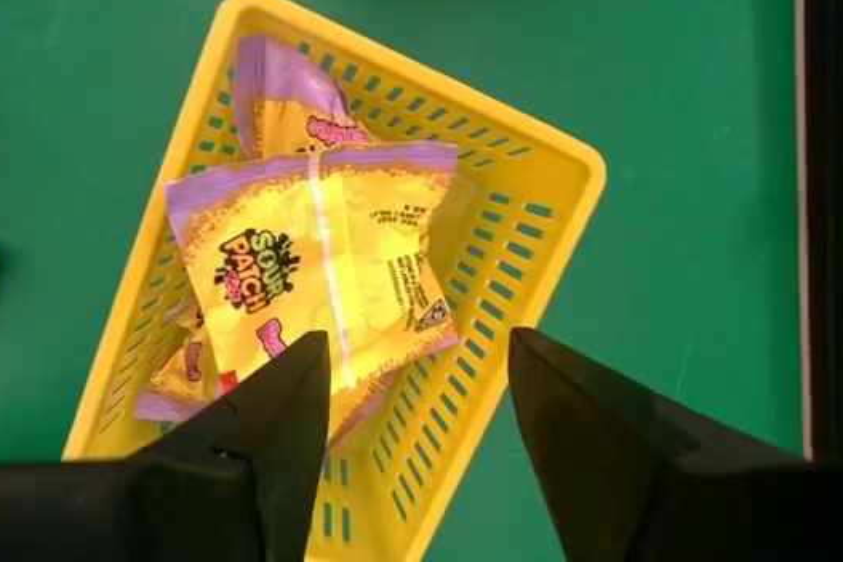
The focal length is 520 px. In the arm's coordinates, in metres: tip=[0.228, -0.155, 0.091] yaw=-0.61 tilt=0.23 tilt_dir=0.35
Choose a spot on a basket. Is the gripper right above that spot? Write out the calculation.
Basket: at (496, 224)
Going straight down, the gripper lands at: (387, 316)
Offset right in the picture ≈ 0.047 m
Offset up in the picture ≈ 0.022 m
Picture right, in the arm's axes = (cos(yaw), sin(yaw)) = (cos(-0.61), sin(-0.61)) = (0.820, -0.573)
Picture up, in the arm's axes = (-sin(yaw), cos(yaw)) = (0.573, 0.820)
Move = offset right · picture right + offset up · picture up = 0.047 · (0.820, -0.573) + 0.022 · (0.573, 0.820) = (0.051, -0.009) m
Target = tip + move = (0.228, -0.155) + (0.051, -0.009) = (0.279, -0.164) m
Length of the move = √(0.051² + (-0.009)²) = 0.052 m
Lined up (within 0.02 m)? 0.052 ≥ 0.02, so no
